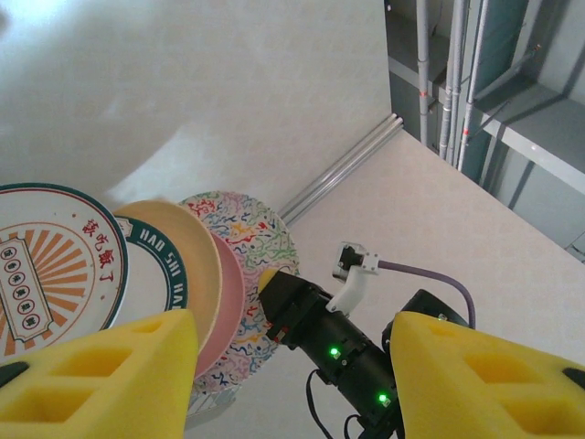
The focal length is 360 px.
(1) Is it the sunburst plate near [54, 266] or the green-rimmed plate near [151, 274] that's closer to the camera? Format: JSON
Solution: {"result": "sunburst plate"}
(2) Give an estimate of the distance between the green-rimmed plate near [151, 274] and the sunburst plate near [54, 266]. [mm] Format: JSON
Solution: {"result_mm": 96}
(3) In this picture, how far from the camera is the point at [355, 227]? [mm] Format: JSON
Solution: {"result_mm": 819}
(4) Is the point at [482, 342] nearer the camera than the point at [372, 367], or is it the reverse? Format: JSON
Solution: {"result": "point at [482, 342]"}
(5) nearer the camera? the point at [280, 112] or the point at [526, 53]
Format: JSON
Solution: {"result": "point at [280, 112]"}
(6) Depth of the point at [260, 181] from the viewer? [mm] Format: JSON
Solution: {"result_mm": 735}
